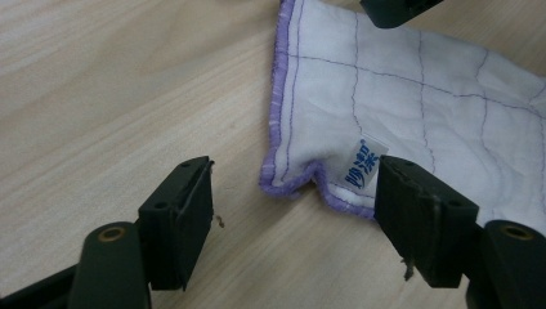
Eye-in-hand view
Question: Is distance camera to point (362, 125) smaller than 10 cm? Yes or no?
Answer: no

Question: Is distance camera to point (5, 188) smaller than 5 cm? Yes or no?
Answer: no

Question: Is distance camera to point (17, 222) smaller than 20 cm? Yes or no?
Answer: yes

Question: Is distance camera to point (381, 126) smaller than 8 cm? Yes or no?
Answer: no

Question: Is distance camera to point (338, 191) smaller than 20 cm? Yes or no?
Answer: yes

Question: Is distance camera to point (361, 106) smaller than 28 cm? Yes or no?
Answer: yes

